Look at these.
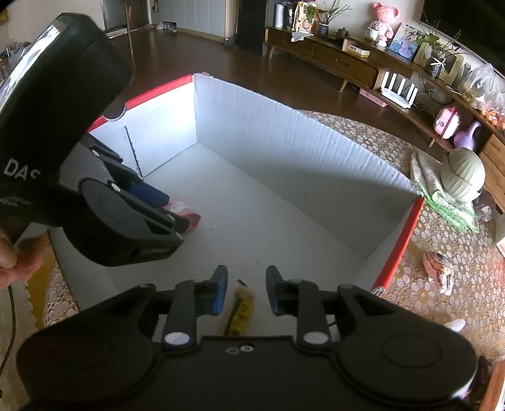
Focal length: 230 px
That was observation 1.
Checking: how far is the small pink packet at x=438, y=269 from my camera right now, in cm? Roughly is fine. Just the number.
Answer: 19
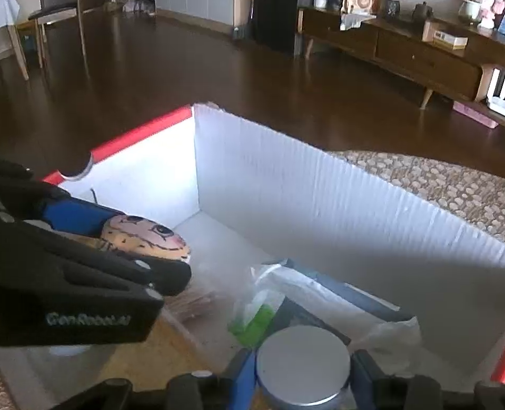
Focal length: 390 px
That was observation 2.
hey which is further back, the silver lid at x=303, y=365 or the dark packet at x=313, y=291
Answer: dark packet
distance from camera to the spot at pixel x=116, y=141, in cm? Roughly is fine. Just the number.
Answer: 27
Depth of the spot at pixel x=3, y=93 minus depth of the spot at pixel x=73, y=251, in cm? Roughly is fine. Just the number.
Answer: 229
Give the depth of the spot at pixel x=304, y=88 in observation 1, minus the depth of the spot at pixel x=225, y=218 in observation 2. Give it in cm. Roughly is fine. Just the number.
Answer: 122
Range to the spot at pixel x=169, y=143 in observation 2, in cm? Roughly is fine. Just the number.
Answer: 31
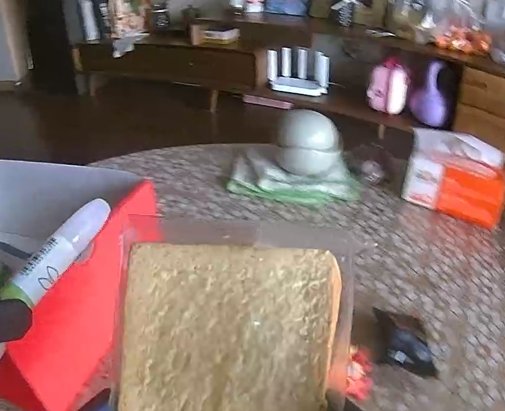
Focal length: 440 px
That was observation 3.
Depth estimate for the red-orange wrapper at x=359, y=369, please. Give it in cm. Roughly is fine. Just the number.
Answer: 32
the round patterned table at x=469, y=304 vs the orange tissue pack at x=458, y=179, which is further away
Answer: orange tissue pack
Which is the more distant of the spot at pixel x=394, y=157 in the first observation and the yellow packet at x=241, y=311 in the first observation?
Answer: spot at pixel x=394, y=157 in the first observation
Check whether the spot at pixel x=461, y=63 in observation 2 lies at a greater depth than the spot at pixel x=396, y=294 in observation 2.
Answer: Yep
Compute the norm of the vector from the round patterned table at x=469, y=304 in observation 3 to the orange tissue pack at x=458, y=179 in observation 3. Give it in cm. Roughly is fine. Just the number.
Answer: 17
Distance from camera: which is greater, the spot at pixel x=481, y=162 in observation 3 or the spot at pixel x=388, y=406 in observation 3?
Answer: spot at pixel x=481, y=162 in observation 3
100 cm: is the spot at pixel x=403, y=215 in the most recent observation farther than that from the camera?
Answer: Nope
